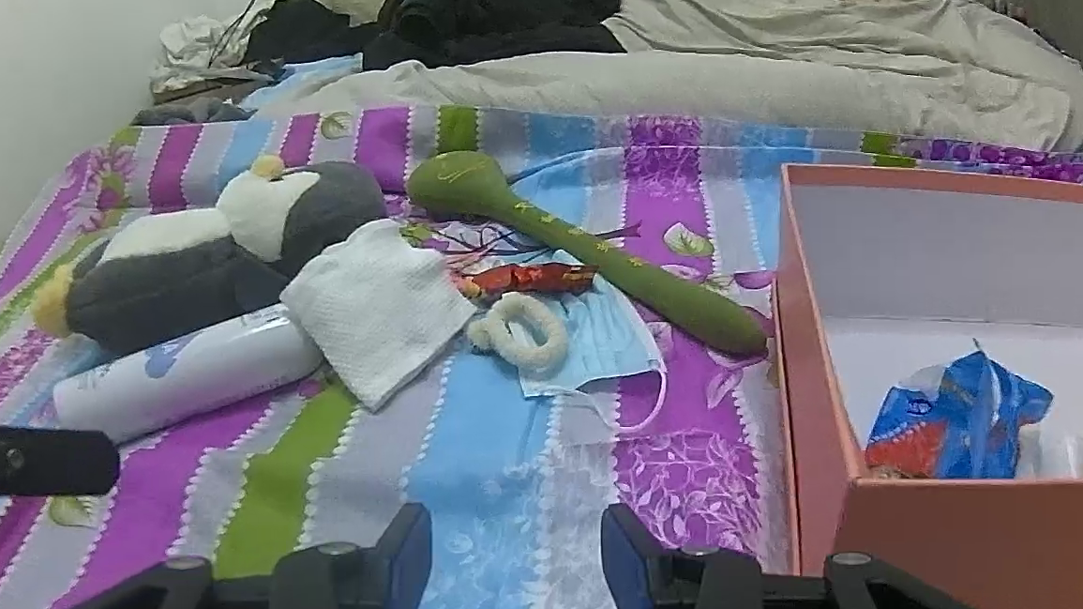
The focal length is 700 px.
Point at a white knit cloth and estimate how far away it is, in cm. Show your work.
Pixel: (381, 304)
Edge pixels: (323, 353), (438, 254)
Span in pixels = √((438 - 323)² + (353 - 254)²) = 152 px
True span ≈ 10.9 cm
Depth = focal length × true span / span in pixels = 700 × 10.9 / 152 = 50.2 cm
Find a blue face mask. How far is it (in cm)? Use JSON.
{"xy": [609, 342], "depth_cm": 48.0}
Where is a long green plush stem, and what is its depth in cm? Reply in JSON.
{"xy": [464, 181], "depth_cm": 68.0}
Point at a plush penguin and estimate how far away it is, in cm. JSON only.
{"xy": [172, 274], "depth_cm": 50.1}
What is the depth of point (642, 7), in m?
1.066
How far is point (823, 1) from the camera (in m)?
0.986
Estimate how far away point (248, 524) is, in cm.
37.1
